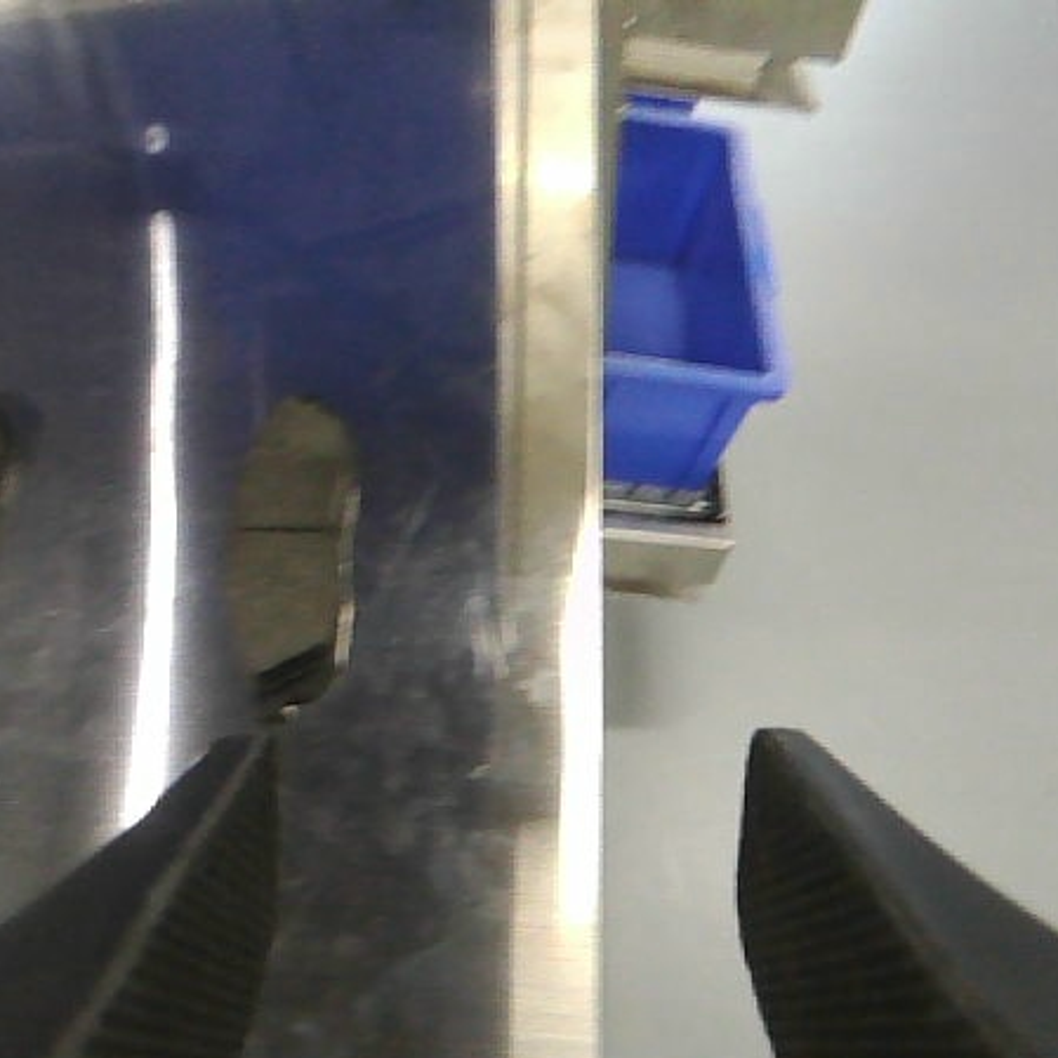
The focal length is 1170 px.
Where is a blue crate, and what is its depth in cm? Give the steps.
Pixel: (693, 342)
Edges: (690, 489), (709, 122)
Size in the image = sqrt((709 - 690)^2 + (489 - 122)^2) = 367 px
Actual size: about 36.2 cm
Distance from the camera = focal length * actual size / size in the image = 1170 * 36.2 / 367 = 115.4 cm
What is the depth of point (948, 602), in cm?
128.6
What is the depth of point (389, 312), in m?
0.419
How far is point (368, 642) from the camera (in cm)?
34.1
